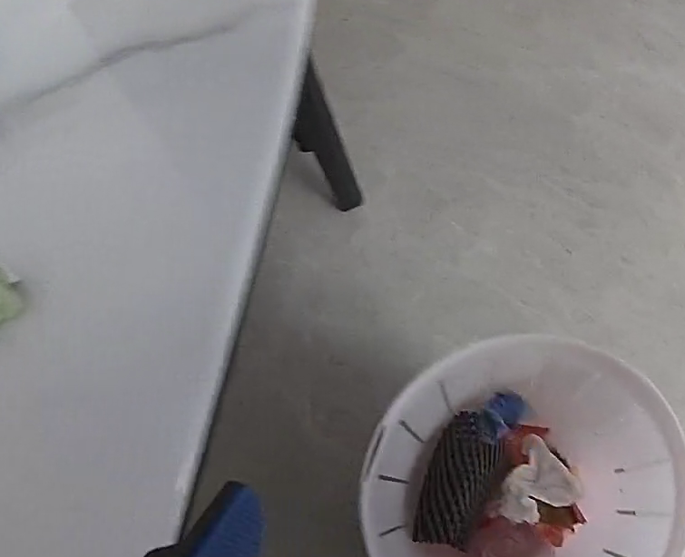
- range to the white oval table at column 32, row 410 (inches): 8
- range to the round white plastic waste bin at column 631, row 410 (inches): 16
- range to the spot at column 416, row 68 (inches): 47
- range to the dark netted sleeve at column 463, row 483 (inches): 19
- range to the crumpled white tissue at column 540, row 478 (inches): 20
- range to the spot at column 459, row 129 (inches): 43
